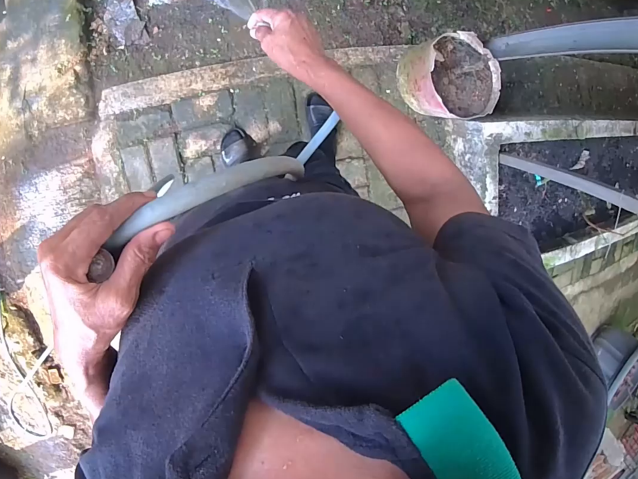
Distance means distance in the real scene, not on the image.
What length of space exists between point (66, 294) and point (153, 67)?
3.726 ft

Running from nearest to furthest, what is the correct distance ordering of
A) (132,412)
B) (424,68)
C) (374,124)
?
(132,412)
(374,124)
(424,68)

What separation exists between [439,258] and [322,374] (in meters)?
0.103

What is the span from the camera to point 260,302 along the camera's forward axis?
20.2cm

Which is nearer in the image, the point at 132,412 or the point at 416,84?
the point at 132,412

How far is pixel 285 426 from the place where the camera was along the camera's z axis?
15.9 centimetres

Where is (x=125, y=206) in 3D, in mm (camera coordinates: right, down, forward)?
(-126, -22, 215)

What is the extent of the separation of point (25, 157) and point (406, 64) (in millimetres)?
1443

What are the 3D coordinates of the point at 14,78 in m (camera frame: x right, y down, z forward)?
(-1.047, -0.597, 0.868)

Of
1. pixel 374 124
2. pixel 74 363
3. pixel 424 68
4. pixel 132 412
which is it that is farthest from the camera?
pixel 424 68

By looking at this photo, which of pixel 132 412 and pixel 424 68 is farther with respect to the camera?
pixel 424 68

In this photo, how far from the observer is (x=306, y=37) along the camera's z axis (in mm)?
405

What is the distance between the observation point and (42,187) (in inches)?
42.43

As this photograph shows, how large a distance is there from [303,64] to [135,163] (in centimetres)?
95.1

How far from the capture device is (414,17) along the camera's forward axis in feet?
3.985

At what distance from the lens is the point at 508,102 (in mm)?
1382

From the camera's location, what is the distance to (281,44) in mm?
399

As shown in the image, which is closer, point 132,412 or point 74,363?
point 132,412

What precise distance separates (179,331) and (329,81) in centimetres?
31.9

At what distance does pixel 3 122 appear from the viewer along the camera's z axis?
0.914 metres

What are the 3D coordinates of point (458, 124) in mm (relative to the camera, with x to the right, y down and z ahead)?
(540, -411, 1245)

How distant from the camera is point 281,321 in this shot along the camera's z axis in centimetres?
19.2

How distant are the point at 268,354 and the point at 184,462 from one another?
69 millimetres
